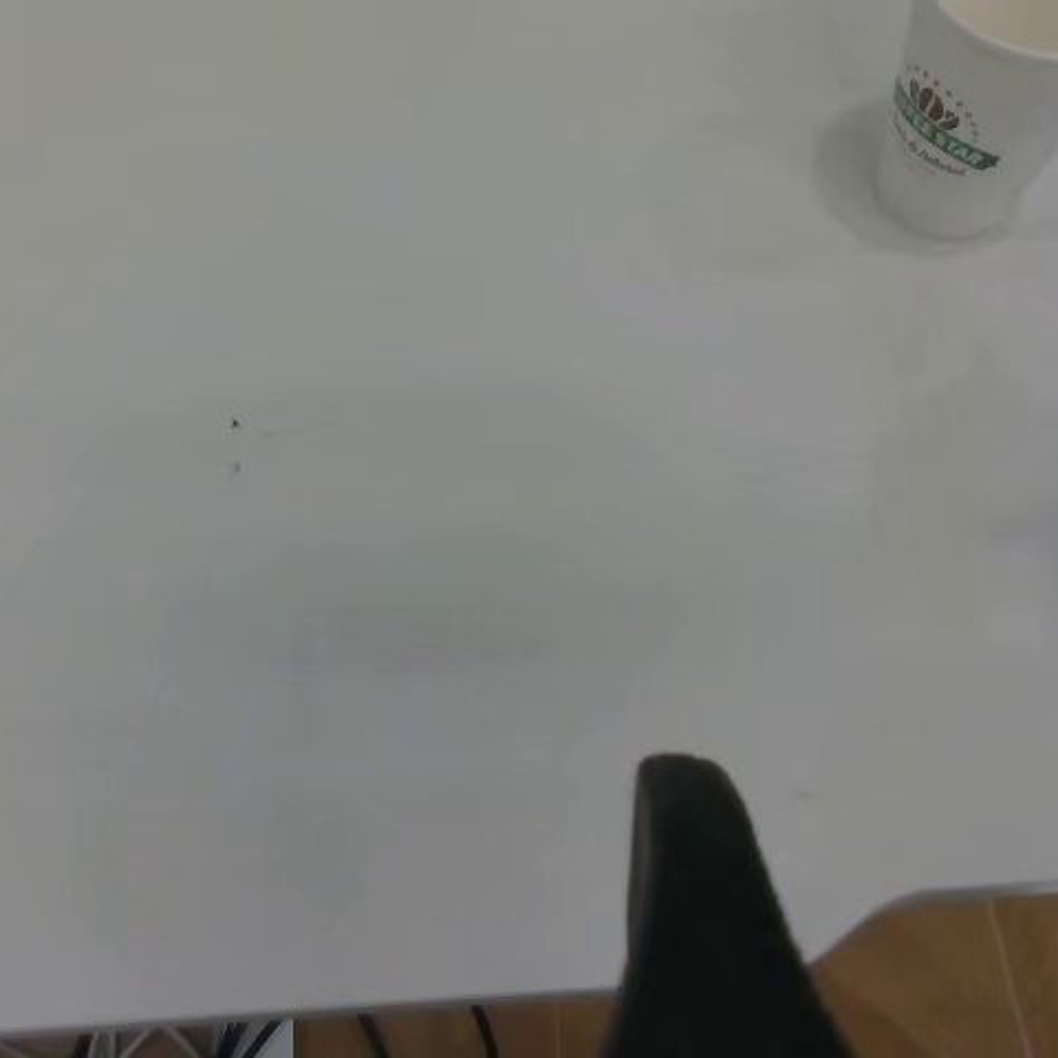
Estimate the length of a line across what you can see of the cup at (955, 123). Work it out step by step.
Real size ≈ 6.4 cm
Opposite edges: (891, 106), (1053, 150)
Apparent size = √((1053 − 891)² + (150 − 106)²) = 168 px
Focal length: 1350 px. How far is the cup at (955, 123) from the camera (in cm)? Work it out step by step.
Depth = focal length × real size / apparent size = 1350 × 6.4 / 168 = 51.4 cm
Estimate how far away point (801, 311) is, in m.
0.574
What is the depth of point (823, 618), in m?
0.516
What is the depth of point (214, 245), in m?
0.601
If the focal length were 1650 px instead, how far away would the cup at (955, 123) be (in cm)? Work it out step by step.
Depth = focal length × real size / apparent size = 1650 × 6.4 / 168 = 62.9 cm
